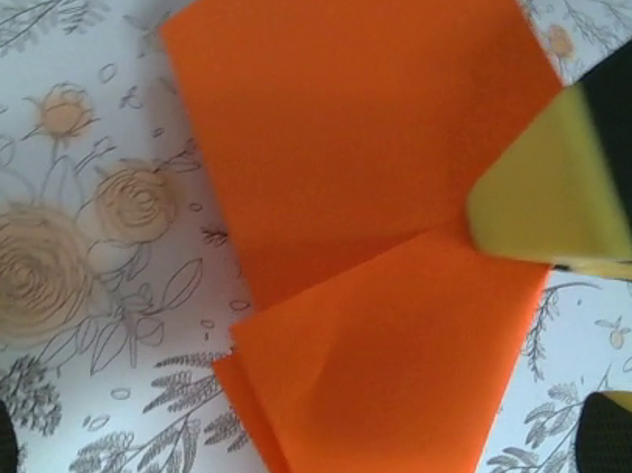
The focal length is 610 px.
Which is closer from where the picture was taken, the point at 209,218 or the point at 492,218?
the point at 492,218

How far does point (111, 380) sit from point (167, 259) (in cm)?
4.2

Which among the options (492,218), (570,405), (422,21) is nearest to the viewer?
(492,218)

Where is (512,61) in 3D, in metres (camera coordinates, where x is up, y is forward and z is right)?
(0.043, 0.150, 0.048)

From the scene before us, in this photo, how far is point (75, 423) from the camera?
176mm

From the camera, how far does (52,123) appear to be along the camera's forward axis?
0.194 metres

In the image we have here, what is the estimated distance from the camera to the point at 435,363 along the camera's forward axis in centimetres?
14.3

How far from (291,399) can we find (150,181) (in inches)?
3.81

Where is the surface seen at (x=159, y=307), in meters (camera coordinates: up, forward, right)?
(-0.023, 0.195, -0.051)

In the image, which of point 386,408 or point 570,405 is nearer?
point 386,408

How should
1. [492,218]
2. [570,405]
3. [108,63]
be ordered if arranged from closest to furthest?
[492,218] < [108,63] < [570,405]

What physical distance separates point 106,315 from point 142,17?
0.363 feet

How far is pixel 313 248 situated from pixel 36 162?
0.315 feet

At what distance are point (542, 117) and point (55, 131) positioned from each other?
15.0 centimetres

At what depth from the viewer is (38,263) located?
0.596 feet

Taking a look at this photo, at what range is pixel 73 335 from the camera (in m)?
0.181

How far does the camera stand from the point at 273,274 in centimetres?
17.0

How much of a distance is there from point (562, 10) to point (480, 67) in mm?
227

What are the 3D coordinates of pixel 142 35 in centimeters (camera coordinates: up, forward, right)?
(7.5, 21.7, -6.4)

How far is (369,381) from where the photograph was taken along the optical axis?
0.144m

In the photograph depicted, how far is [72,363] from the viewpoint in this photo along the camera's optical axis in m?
0.179

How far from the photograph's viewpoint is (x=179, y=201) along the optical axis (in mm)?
208

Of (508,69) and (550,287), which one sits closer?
(508,69)
